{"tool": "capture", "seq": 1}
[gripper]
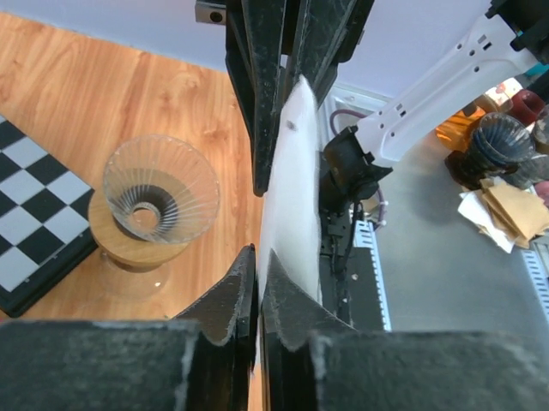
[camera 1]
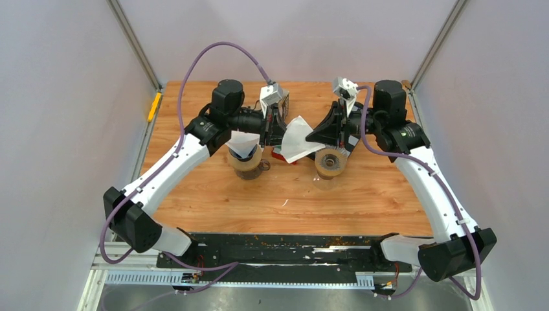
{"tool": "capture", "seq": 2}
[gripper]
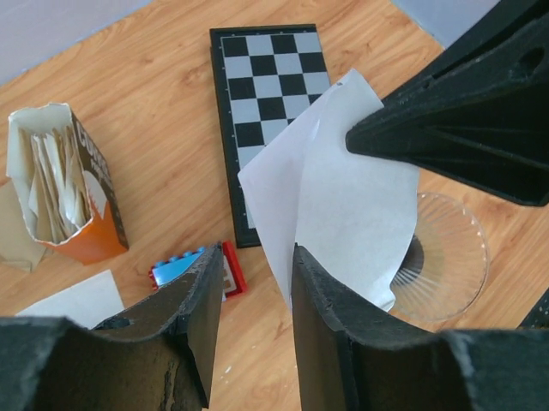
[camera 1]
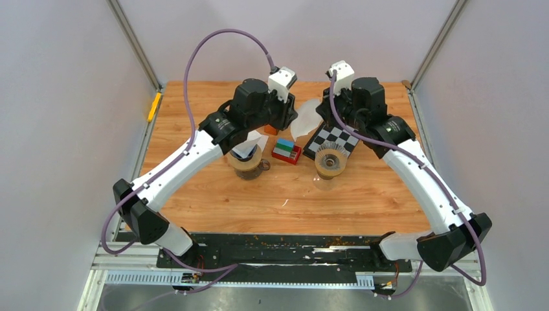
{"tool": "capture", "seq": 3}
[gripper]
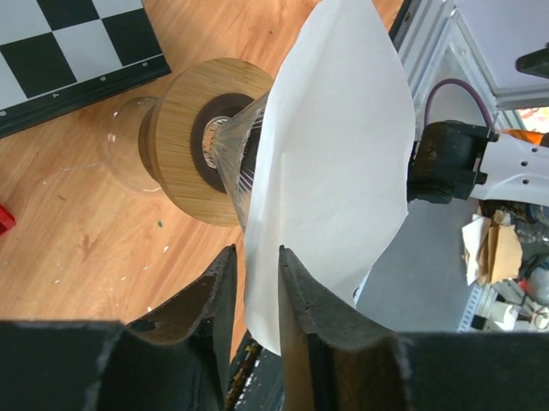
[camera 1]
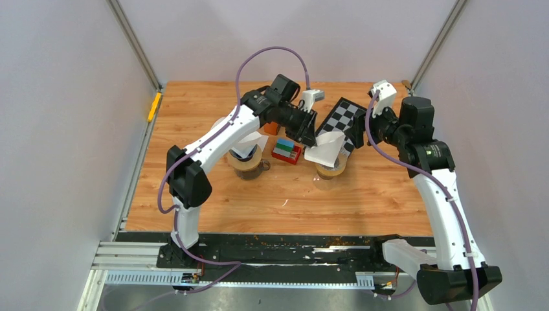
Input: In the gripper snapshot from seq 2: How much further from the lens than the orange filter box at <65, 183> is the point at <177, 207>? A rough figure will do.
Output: 13 centimetres
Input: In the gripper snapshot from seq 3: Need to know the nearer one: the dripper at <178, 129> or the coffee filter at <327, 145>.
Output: the coffee filter
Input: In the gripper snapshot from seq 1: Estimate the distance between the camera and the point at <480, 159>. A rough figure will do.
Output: 72 centimetres
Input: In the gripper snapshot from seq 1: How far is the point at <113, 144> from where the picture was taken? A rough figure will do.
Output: 54 centimetres
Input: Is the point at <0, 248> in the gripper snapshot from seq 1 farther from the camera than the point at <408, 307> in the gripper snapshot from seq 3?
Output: no
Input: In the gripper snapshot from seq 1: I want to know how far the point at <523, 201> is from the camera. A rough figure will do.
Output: 75 centimetres
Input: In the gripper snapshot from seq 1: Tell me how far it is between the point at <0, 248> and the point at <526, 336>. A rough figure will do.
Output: 78 centimetres
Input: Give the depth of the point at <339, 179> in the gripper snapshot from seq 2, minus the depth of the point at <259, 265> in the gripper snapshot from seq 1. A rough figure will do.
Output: 4 centimetres
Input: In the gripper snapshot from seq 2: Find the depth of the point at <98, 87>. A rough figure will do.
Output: 52 centimetres
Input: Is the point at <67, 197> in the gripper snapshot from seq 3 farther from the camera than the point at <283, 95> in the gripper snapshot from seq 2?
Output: no
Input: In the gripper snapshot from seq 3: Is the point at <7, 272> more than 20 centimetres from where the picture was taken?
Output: yes
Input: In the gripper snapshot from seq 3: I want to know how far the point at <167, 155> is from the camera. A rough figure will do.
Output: 20 centimetres
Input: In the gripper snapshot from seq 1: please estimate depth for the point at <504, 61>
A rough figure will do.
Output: 38 centimetres
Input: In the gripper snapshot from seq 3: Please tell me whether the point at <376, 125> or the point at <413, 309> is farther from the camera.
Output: the point at <413, 309>
